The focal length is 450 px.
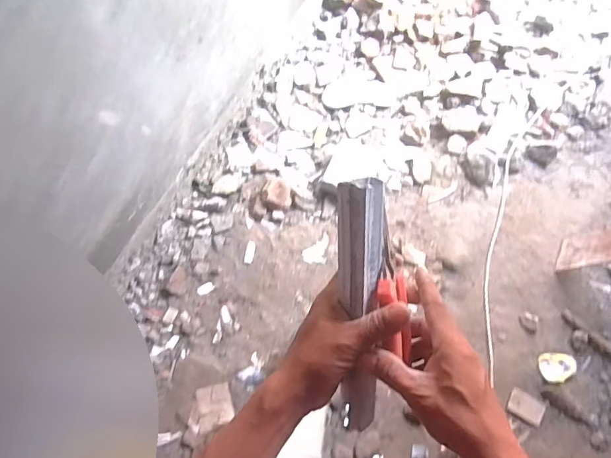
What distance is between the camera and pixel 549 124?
68.85 inches

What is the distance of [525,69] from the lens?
185.0cm

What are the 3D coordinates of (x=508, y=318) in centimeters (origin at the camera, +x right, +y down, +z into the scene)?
(63.7, 27.9, 141.3)

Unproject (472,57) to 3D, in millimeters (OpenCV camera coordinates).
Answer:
(693, -714, 1874)

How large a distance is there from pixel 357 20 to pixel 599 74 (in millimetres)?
1006

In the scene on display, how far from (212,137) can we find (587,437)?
146.5 cm

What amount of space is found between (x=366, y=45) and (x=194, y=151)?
0.921 m

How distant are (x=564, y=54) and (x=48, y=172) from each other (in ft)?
6.327

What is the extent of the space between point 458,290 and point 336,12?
1345 mm

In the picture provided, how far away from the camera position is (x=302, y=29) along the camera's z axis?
77.55 inches

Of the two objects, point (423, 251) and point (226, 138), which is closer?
point (423, 251)

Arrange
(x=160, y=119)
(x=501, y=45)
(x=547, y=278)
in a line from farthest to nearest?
(x=501, y=45) > (x=547, y=278) > (x=160, y=119)

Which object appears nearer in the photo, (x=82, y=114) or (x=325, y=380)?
(x=325, y=380)

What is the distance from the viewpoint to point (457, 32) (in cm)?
191.0

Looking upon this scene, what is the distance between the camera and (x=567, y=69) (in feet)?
5.981

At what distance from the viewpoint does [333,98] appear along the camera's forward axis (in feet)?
5.936

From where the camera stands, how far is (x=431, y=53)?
1887mm

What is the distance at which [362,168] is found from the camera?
164.6 centimetres

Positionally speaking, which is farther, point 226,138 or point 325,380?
point 226,138

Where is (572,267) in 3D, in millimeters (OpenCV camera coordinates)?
(826, 118, 1395)

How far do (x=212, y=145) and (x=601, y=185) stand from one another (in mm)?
1413

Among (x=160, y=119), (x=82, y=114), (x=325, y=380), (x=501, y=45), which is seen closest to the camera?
(x=325, y=380)

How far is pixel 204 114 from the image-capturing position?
4.752ft
